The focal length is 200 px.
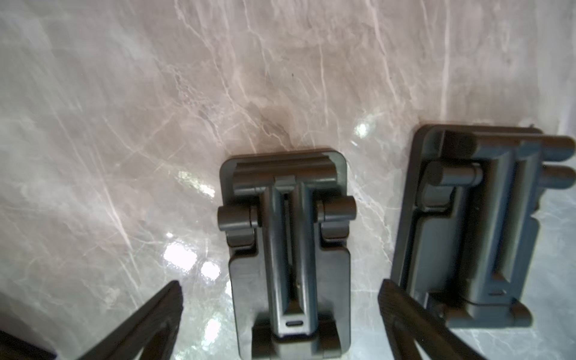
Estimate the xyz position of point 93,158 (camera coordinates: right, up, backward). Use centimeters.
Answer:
(-10.5, 1.0, -11.3)

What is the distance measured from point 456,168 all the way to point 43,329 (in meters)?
0.268

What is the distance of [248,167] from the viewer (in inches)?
3.82

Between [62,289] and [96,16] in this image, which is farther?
[62,289]

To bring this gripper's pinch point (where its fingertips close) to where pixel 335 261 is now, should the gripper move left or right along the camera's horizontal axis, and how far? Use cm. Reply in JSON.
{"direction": "right", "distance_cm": 3.0}

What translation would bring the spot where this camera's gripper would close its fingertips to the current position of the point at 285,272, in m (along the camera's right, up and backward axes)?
(0.002, 0.006, -0.006)

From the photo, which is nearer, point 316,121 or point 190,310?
point 316,121

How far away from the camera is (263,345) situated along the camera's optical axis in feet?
0.362

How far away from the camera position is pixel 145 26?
100mm

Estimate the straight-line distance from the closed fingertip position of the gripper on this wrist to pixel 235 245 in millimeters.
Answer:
33

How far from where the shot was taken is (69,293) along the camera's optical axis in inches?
5.13

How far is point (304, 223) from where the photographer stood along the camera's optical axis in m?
0.096

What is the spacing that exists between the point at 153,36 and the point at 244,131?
6.2 centimetres

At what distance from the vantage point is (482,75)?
0.109 m

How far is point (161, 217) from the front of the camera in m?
0.121

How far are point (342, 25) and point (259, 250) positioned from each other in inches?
4.63

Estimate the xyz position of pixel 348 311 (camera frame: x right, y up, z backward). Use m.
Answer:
(0.039, -0.074, -0.119)

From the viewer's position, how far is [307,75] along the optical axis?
0.107 meters

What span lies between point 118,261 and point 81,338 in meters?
0.066

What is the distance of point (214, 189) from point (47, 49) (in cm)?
10.4

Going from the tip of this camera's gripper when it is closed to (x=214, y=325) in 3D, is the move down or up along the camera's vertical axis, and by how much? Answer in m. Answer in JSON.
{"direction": "down", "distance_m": 0.045}

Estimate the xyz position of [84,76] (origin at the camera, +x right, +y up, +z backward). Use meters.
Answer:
(-0.102, 0.049, -0.104)

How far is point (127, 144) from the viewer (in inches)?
4.39

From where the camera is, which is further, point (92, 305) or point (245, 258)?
point (92, 305)

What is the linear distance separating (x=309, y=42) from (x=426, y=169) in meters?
0.087
